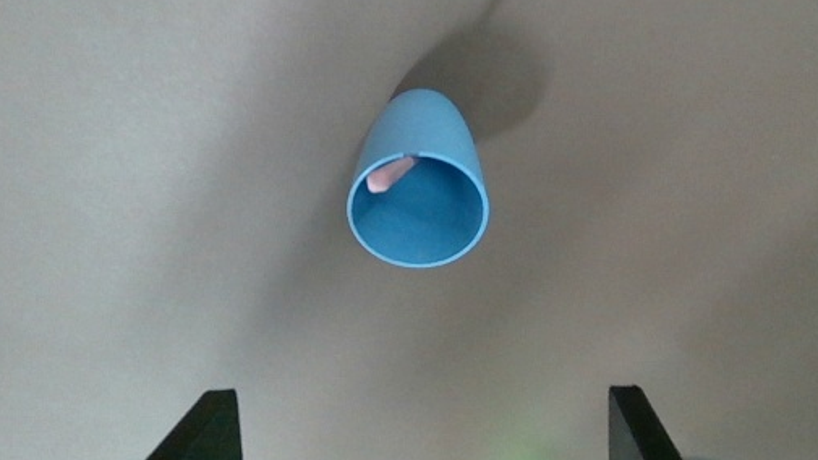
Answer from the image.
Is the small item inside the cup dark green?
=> No, it's pale pink.
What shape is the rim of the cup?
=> Round, like a circle.
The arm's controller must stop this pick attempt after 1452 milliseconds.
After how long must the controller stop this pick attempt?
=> It must stop after 1452 milliseconds.
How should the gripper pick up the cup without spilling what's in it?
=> Grip it gently around the sides and keep its open end from tipping downward.
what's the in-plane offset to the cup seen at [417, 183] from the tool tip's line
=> Left: 0.020 m, up: 0.019 m.
